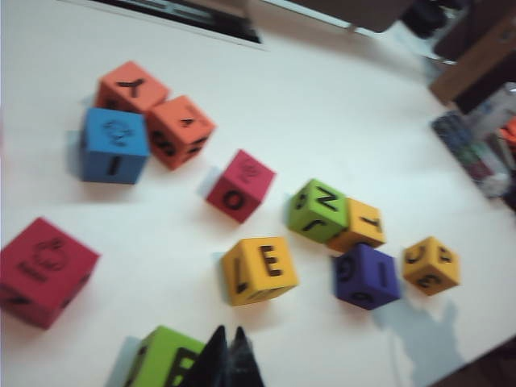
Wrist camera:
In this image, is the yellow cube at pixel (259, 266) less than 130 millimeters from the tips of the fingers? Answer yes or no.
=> No
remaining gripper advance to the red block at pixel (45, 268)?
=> 12.6 centimeters
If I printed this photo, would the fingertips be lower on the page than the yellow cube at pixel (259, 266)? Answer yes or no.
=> Yes
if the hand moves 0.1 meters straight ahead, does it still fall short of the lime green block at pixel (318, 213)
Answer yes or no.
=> Yes
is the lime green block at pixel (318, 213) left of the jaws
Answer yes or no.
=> No
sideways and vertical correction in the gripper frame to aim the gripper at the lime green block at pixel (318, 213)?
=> Right: 6.7 centimeters, down: 13.9 centimeters
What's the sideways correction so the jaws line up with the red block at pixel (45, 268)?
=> Left: 13.9 centimeters
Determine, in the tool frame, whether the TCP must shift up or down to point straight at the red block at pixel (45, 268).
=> Down
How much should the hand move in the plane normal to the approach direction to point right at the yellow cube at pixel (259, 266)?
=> Right: 0.2 centimeters, down: 14.0 centimeters
